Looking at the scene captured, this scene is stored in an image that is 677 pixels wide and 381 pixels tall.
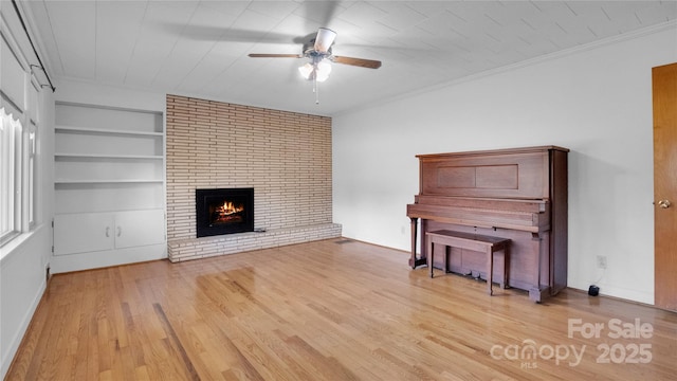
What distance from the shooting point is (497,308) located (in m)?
2.98

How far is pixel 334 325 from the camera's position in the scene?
8.73 ft

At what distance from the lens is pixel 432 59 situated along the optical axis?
3.66 meters

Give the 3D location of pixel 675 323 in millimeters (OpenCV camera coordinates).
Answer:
(2691, 1060, 2623)

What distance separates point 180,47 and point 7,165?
174 cm

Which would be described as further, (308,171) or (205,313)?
(308,171)

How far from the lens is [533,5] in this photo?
2537 millimetres

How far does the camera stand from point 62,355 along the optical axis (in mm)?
2234

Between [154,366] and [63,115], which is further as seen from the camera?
[63,115]

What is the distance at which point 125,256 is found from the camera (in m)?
4.60

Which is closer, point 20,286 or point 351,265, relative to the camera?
point 20,286

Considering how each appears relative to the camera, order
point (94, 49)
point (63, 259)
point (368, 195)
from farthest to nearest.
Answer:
point (368, 195), point (63, 259), point (94, 49)

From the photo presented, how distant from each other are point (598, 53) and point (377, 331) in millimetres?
3394

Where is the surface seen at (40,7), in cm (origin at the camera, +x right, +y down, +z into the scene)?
(-228, -140, 251)

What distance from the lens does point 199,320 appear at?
2.77 m

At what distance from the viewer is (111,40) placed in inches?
123

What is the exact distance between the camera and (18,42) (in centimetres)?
241

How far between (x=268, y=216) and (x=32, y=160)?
3.35 metres

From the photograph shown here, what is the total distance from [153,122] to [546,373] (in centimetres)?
552

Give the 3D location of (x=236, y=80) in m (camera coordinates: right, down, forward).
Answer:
(-1.36, -1.46, 4.39)

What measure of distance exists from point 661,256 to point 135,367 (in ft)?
13.8

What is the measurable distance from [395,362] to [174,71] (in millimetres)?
3948

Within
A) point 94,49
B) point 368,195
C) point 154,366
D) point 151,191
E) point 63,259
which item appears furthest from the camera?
point 368,195
